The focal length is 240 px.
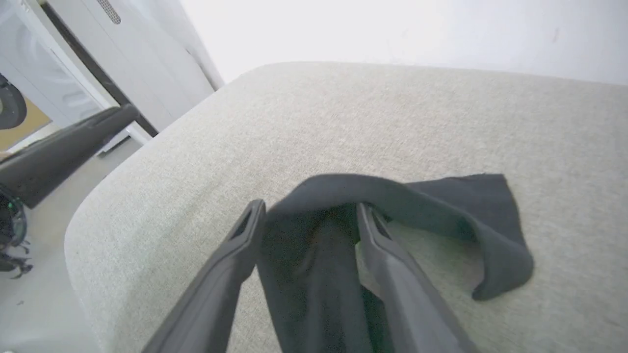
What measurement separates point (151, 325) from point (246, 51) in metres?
0.755

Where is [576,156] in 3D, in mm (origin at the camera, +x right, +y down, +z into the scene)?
(187, -14, 163)

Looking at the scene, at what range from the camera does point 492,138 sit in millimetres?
189

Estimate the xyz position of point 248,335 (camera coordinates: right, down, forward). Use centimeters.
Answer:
(-3.9, 9.8, 14.8)

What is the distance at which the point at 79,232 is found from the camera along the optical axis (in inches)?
10.14

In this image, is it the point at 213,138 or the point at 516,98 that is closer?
the point at 516,98

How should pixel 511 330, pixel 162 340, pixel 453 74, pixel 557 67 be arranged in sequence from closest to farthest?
pixel 162 340 < pixel 511 330 < pixel 453 74 < pixel 557 67

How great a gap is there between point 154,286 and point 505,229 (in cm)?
24.8

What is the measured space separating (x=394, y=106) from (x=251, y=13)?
1.855ft

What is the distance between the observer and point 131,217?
24.3 centimetres

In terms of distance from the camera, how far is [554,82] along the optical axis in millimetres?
230

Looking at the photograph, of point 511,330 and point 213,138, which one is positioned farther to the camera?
point 213,138

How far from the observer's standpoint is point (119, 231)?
0.236 metres

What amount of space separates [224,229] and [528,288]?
200mm

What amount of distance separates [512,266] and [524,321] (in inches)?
1.05

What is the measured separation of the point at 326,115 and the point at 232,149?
0.358 feet

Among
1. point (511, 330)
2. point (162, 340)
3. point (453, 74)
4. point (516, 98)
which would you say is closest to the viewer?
point (162, 340)

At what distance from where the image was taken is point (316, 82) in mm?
320

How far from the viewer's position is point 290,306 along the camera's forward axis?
0.133 m

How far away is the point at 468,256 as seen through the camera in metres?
0.142

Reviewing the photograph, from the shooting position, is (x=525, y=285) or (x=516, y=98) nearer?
(x=525, y=285)

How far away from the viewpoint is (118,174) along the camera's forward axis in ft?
1.011

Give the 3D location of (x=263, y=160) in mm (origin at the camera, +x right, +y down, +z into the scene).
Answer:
(-48, -15, 238)
